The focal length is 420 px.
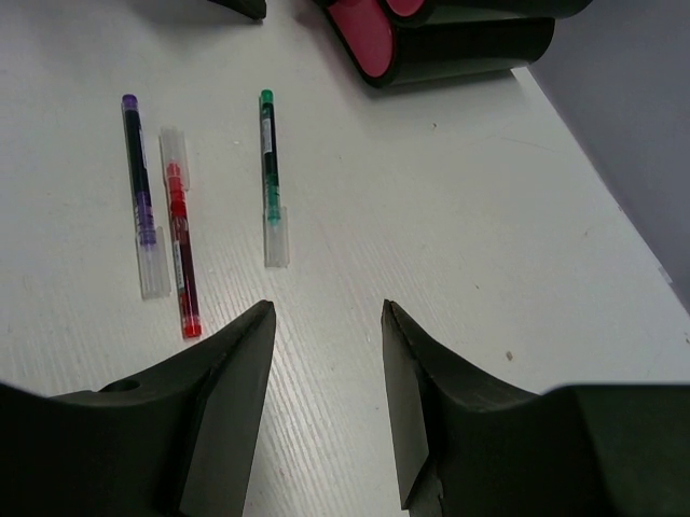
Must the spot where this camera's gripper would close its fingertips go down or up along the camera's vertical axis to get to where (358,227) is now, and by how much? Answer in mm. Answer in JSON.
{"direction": "up", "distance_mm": 44}

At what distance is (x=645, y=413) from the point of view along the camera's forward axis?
0.107 feet

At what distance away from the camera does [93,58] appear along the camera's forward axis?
0.29 meters

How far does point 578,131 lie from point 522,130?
9.7 cm

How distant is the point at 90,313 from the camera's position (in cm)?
22.9

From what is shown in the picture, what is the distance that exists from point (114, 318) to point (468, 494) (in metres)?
0.23

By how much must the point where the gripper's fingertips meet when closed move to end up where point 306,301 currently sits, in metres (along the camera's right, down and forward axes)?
(-0.019, 0.007, 0.125)

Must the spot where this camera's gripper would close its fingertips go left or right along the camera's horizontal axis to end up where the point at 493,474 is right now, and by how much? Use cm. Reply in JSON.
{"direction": "right", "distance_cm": 2.4}

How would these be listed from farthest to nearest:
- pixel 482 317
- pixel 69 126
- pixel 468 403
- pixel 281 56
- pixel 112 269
pixel 281 56 → pixel 482 317 → pixel 69 126 → pixel 112 269 → pixel 468 403

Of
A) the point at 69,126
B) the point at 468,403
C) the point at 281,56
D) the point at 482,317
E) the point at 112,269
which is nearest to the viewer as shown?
the point at 468,403

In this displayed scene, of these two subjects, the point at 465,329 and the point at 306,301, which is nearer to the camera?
the point at 306,301

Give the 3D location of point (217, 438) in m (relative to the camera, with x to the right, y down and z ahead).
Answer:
(-0.026, 0.035, 0.085)

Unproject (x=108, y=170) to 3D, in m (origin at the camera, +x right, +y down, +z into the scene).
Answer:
(-0.149, -0.059, 0.262)

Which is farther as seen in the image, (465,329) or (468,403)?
(465,329)

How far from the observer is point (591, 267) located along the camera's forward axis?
377 millimetres

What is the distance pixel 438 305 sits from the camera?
30.7 cm

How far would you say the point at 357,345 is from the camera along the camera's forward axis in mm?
274

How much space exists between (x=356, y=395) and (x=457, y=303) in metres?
0.11

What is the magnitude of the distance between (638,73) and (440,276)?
29.8 centimetres

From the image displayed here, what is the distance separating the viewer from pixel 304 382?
0.832 ft

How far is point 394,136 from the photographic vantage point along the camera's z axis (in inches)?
14.00

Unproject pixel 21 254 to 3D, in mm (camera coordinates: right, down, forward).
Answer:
(-177, -6, 228)

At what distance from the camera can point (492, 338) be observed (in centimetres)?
31.2

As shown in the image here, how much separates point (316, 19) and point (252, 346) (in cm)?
36.0

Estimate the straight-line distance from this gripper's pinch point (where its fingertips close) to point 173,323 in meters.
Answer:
0.13

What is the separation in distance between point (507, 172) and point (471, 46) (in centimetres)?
11.3

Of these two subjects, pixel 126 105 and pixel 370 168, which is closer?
pixel 126 105
